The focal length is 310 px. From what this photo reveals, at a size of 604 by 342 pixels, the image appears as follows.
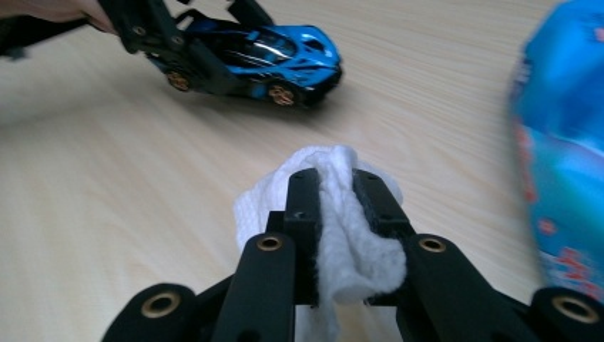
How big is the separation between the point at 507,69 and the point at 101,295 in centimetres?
33.5

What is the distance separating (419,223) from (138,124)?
0.24 m

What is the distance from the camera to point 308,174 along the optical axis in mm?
105

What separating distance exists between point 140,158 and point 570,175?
10.22 inches

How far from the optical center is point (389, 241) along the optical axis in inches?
2.95

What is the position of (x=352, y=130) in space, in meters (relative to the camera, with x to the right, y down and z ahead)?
(0.038, -0.030, 0.231)

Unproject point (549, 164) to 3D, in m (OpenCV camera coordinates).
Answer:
(0.107, -0.003, 0.132)

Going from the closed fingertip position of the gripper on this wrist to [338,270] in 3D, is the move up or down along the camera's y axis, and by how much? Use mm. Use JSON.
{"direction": "down", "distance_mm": 17}

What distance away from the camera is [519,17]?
320mm

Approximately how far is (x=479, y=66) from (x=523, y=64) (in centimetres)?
8.5

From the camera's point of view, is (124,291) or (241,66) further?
(241,66)

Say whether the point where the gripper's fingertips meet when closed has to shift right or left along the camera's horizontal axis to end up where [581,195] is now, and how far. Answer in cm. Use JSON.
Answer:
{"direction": "right", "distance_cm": 9.9}

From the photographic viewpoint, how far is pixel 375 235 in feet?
0.26

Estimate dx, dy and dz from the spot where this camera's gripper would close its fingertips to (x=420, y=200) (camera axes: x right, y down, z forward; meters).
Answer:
(0.062, 0.011, 0.070)

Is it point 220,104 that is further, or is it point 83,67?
point 83,67

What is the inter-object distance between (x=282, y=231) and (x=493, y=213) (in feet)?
0.47

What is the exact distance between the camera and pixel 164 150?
241 mm

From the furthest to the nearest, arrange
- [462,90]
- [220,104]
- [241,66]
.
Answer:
[220,104] → [462,90] → [241,66]

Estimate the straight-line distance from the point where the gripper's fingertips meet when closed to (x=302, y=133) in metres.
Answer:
0.13

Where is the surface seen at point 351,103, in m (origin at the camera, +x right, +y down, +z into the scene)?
(0.041, -0.055, 0.254)

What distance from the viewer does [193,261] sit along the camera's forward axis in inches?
6.81

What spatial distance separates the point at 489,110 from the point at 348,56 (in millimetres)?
139

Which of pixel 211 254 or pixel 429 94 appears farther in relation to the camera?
pixel 429 94

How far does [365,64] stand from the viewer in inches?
11.45

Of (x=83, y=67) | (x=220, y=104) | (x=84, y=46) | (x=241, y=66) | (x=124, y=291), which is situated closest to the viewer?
(x=124, y=291)

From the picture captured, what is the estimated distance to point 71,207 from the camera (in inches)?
8.35

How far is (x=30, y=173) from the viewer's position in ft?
0.79
